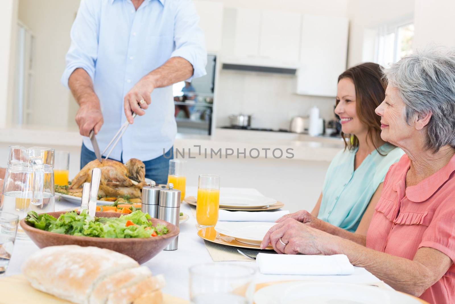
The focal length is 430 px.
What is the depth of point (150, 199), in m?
1.021
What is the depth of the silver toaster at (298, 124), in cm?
592.2
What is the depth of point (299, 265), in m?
0.872
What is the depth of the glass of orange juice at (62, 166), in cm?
165.4
